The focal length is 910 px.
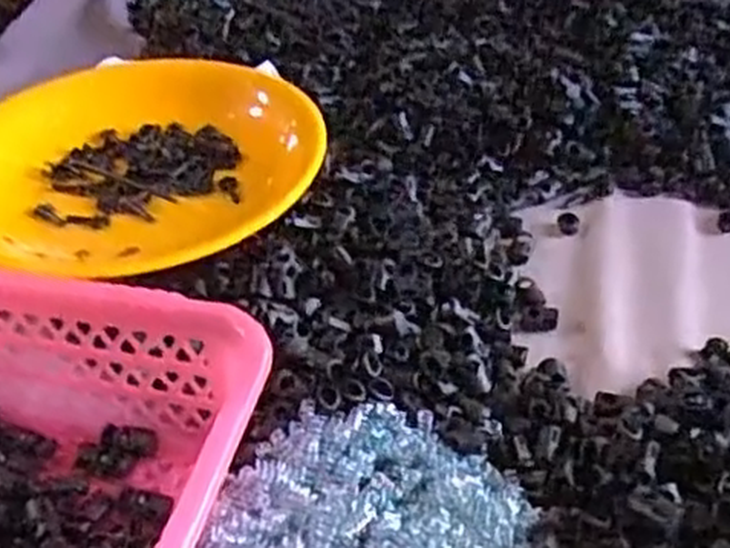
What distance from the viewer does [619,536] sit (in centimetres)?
36.0

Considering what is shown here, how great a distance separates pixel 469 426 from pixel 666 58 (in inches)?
12.82

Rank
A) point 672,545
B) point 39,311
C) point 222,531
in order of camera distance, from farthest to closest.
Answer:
point 39,311 → point 222,531 → point 672,545

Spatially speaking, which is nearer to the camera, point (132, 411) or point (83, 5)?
point (132, 411)

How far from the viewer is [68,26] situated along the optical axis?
785 millimetres

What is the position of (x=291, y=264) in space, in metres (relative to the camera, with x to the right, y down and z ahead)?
(-0.040, -0.005, 0.492)

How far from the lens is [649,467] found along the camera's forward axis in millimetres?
382

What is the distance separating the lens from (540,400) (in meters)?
0.440

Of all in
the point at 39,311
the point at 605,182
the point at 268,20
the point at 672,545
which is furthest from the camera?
the point at 268,20

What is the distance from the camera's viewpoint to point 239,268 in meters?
0.493

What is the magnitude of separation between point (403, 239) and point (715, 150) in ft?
0.707

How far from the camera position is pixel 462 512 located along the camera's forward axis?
38.5 centimetres

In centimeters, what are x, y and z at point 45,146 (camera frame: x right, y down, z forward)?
(-22.3, -8.9, 63.1)

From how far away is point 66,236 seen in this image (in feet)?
1.855

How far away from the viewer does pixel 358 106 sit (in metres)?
0.624

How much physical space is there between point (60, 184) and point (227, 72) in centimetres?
14.1

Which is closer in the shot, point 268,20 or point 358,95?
point 358,95

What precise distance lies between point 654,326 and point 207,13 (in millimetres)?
458

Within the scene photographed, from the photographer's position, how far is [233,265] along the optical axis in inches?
19.77

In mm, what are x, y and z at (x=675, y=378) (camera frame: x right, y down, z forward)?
(152, 51, 449)

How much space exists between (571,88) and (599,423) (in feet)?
0.904

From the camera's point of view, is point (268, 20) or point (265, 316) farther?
point (268, 20)

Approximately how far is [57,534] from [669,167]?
0.413 metres
